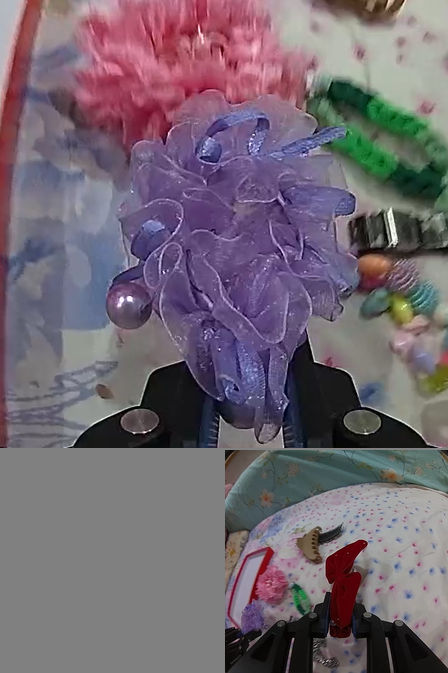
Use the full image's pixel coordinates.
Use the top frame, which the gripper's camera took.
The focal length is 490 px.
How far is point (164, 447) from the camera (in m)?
0.07
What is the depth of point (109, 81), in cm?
16.4
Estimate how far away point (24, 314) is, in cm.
15.2
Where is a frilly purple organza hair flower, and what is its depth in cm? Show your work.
Location: (237, 228)
Opposite edges: (133, 194), (341, 306)
Size in the image = √((341 - 133)² + (306 - 194)²) = 236 px
Physical size ≈ 5.3 cm
Depth = focal length · physical size / size in the image = 490 · 5.3 / 236 = 11.0 cm
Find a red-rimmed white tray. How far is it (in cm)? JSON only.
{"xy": [7, 125], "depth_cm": 16.4}
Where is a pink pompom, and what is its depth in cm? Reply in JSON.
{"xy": [184, 47], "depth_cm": 17.9}
